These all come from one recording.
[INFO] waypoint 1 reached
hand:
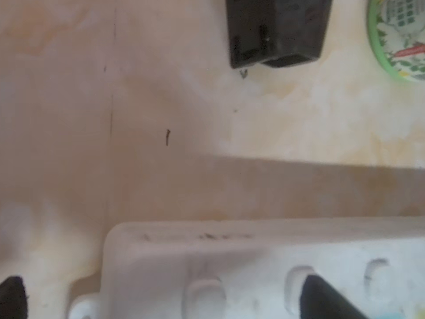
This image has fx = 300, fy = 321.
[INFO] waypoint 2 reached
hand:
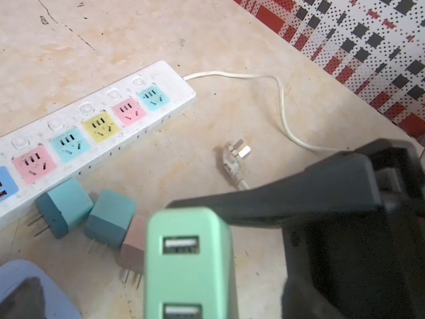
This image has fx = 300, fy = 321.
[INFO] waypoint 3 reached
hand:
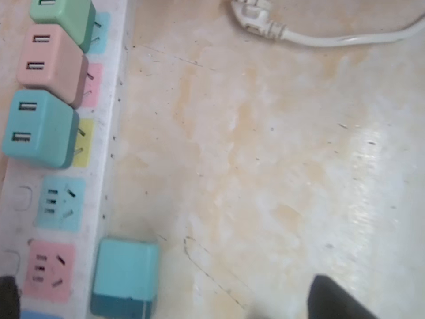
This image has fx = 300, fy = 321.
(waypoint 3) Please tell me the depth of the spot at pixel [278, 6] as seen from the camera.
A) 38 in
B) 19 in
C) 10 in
C
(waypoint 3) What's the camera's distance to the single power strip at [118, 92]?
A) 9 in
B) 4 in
A
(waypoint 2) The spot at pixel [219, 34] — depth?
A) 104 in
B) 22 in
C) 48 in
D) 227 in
B
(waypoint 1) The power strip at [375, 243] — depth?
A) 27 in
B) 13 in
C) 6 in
C
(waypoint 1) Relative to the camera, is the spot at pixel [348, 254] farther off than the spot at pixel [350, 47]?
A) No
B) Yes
A
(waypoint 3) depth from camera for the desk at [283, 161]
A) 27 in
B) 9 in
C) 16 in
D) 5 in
B
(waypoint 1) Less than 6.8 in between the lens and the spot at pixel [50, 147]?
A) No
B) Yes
B
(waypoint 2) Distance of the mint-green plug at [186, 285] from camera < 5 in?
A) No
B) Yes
B
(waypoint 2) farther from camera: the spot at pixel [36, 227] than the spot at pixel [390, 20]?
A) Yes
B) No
B
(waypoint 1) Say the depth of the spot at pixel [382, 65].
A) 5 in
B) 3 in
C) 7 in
C
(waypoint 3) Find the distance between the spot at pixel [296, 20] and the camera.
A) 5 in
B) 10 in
B
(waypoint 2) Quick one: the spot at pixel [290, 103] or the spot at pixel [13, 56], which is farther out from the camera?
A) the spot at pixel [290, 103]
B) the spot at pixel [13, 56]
A
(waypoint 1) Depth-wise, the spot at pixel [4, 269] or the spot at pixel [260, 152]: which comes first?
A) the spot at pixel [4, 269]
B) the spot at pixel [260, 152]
A
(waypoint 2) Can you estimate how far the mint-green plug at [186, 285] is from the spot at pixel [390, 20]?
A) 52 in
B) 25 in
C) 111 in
B
